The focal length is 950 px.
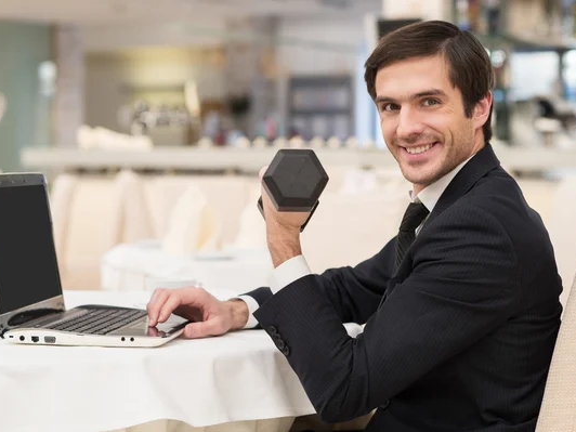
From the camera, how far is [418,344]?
55.5 inches

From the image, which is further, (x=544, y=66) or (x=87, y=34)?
(x=87, y=34)

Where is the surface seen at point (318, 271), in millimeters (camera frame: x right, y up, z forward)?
(110, -197, 3379)

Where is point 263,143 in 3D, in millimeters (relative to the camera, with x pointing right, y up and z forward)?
(-186, 554, 7237)

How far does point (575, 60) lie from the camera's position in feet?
28.5

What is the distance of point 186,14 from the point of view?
1475cm

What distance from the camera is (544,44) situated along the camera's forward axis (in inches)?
305

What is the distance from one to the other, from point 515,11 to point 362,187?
2690mm

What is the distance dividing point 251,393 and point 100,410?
258 mm

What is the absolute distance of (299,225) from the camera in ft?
5.08

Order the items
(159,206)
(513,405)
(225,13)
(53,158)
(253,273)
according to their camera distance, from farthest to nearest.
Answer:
(225,13)
(53,158)
(159,206)
(253,273)
(513,405)

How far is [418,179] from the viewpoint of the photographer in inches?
64.4

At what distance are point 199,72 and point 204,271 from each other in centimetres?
1300

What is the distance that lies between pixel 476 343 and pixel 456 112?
15.4 inches

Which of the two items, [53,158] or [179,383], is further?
[53,158]

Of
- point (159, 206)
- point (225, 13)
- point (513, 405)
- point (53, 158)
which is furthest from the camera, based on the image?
point (225, 13)

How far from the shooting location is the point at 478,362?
1491 millimetres

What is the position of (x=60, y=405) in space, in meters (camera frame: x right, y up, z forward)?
(-0.37, -0.30, 1.52)

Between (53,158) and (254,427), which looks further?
(53,158)

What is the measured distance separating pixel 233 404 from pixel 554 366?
53 cm

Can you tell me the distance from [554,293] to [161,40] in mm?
15284

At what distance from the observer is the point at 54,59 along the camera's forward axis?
1676cm

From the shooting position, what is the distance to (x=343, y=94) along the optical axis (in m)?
14.9
